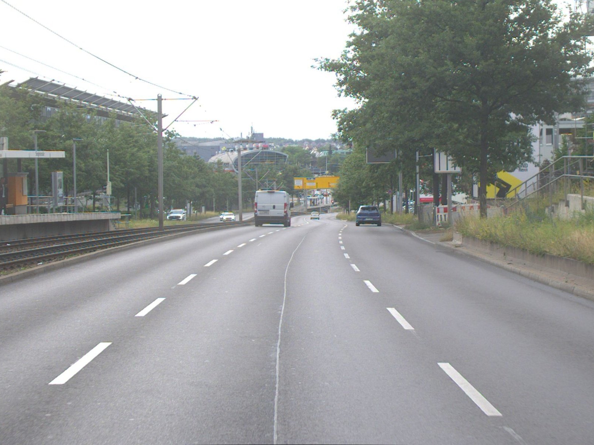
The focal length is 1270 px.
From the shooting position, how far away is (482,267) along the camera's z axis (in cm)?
3088

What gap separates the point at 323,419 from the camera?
927 centimetres

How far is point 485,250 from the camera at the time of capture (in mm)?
36727

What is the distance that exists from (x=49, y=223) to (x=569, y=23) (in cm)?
2516

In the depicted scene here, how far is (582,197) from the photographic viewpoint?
34432 millimetres

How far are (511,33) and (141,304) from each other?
86.7 ft

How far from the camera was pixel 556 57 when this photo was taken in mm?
41287

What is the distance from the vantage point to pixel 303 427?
29.1 feet

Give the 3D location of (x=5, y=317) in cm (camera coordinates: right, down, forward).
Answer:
(-391, 127, 1705)

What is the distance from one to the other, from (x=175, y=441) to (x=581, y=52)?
36.1 m

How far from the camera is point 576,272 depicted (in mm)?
23801

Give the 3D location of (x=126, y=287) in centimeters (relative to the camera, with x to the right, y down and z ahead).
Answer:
(-304, 116, 2257)

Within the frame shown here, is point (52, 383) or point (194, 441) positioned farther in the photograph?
point (52, 383)

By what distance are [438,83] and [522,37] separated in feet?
10.3

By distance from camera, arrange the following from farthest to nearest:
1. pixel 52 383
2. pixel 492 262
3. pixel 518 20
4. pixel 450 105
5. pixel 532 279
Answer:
pixel 450 105 > pixel 518 20 > pixel 492 262 > pixel 532 279 > pixel 52 383

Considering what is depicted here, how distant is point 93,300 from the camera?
19954 mm

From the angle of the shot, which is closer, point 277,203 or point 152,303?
point 152,303

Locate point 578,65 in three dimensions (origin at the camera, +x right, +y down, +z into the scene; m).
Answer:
(9.33, -5.17, 42.13)

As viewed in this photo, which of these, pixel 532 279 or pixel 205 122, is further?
pixel 205 122

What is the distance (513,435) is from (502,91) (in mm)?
34144

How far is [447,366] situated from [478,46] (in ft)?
97.1

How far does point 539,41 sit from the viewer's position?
41955 mm

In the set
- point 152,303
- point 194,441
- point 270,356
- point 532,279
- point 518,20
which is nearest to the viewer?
point 194,441
